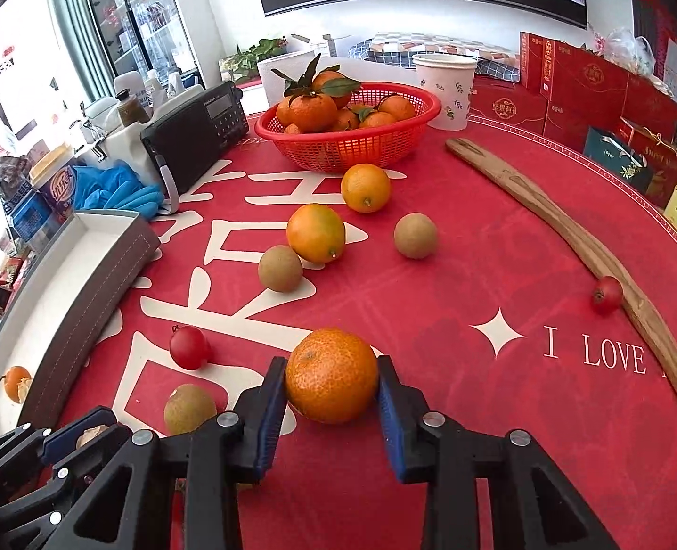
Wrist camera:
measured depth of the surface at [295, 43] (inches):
52
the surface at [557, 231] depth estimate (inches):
6
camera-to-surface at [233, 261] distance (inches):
7
